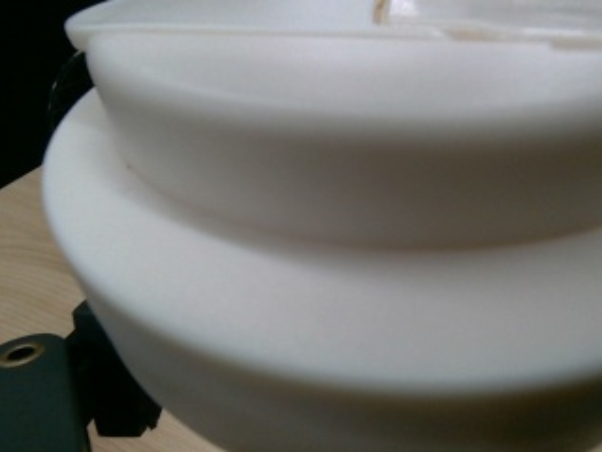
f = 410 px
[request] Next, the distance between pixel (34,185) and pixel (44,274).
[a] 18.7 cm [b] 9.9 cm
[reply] a
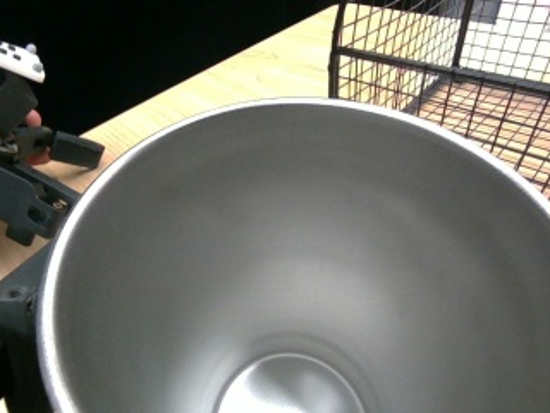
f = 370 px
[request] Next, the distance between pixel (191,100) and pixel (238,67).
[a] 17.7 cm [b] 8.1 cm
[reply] b
